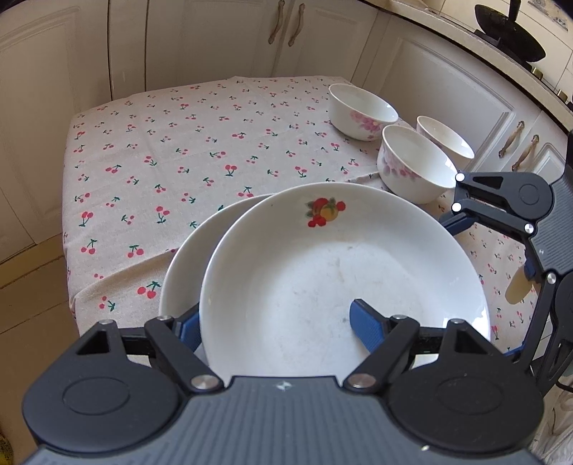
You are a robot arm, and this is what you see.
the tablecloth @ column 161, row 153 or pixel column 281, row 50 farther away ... pixel column 281, row 50
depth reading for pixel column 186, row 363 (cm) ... 6.7
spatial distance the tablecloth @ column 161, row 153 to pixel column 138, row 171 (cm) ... 3.5
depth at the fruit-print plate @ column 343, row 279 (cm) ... 17.4
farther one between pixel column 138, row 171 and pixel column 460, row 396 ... pixel column 138, row 171
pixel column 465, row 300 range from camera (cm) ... 15.1
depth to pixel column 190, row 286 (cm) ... 15.2
